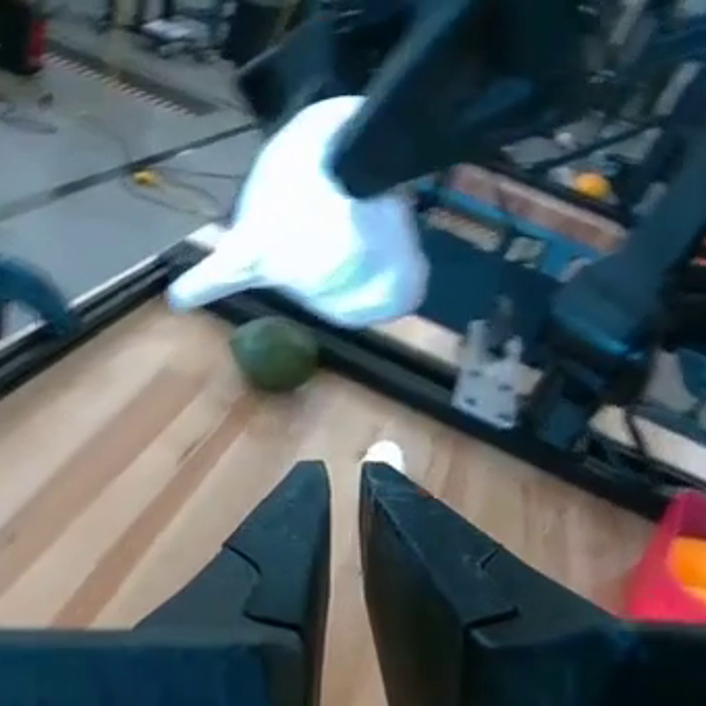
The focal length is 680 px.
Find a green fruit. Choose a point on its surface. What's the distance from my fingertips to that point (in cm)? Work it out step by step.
Where the fingertips would meet: pixel (351, 497), depth ≈ 11.0 cm
Green fruit: pixel (273, 345), depth ≈ 51.8 cm
Forward = object depth − fingertip depth = 51.8 − 11.0 = 40.8 cm
Right of the fingertips ≈ -2.2 cm
Down from the fingertips ≈ -4.5 cm
Straight-line distance = √(forward² + right² + down²) = √(40.8² + (-2.2)² + (-4.5)²) = 41.1 cm
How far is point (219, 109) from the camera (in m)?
4.747
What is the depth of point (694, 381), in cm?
215.0
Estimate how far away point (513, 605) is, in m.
0.061
